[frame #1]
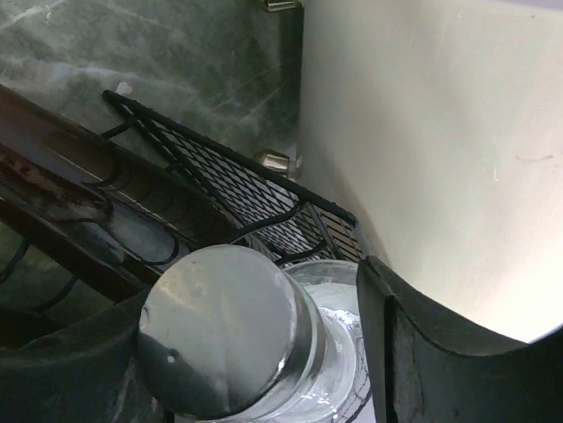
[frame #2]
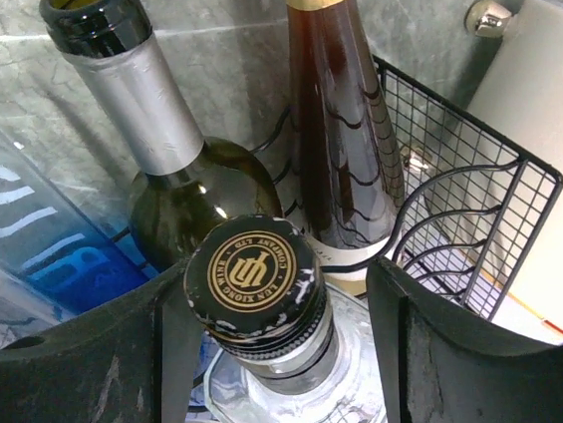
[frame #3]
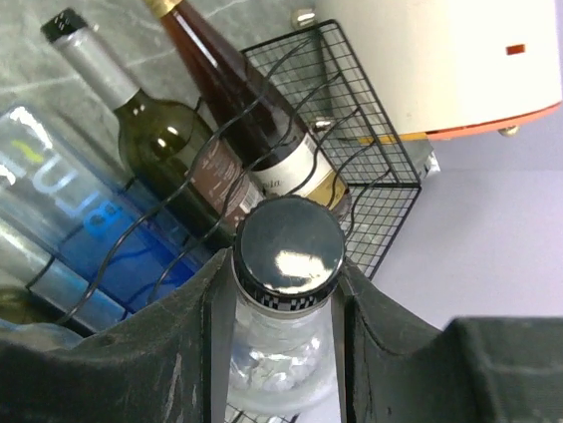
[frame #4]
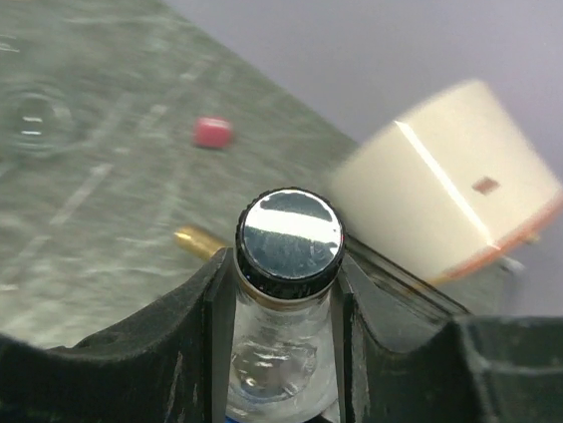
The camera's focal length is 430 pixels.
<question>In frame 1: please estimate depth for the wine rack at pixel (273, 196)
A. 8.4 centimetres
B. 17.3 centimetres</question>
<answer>B</answer>
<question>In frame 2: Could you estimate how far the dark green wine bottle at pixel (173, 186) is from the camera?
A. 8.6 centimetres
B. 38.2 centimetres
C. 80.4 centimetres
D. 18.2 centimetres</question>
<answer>D</answer>
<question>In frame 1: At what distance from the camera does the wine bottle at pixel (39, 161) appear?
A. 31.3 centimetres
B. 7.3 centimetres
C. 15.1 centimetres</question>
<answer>C</answer>
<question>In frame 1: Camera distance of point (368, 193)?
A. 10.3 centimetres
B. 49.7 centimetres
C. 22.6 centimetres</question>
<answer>C</answer>
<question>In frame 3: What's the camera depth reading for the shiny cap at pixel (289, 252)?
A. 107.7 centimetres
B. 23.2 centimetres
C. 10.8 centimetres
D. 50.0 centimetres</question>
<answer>C</answer>
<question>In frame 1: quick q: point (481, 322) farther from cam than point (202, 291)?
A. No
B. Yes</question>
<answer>B</answer>
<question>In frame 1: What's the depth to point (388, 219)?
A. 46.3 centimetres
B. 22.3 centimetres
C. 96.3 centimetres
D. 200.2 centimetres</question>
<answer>B</answer>
